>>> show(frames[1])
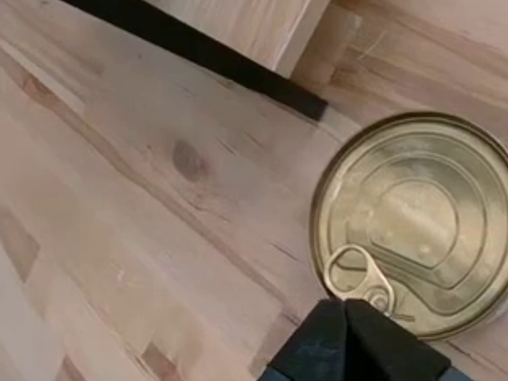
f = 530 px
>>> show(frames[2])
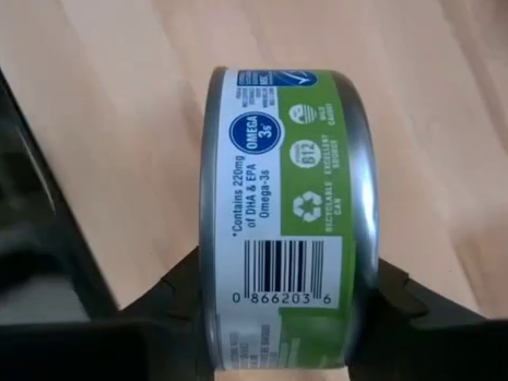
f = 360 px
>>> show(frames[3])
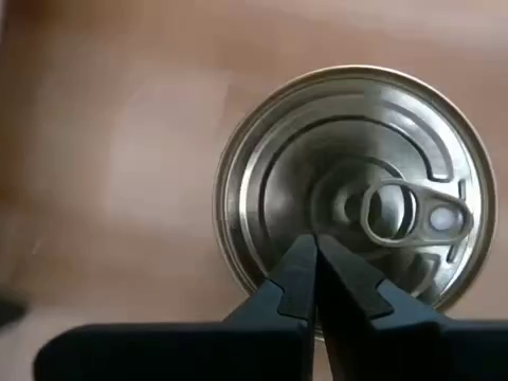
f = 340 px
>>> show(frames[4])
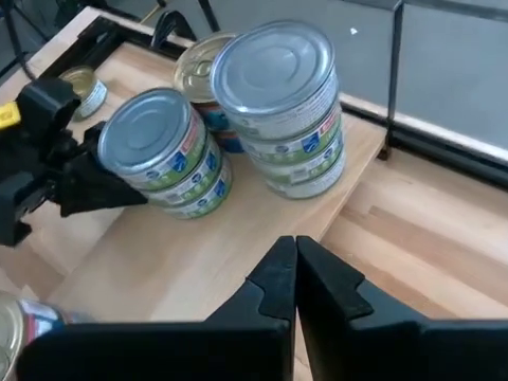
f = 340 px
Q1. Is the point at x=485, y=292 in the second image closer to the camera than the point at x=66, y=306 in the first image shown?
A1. Yes

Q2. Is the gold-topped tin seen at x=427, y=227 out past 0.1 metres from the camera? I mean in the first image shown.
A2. Yes

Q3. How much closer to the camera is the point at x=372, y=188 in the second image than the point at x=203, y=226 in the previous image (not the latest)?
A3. 0.085 metres

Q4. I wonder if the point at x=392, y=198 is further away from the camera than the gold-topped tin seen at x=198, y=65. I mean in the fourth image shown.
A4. Yes

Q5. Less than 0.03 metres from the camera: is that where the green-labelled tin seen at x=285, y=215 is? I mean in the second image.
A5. No

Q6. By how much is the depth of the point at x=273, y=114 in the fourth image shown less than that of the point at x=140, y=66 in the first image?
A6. 0.132 metres

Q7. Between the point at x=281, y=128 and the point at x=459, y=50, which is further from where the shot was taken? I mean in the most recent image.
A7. The point at x=459, y=50

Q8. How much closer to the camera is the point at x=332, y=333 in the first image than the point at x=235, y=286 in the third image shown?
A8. 0.071 metres

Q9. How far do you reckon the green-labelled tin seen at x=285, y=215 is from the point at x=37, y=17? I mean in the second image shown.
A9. 0.196 metres

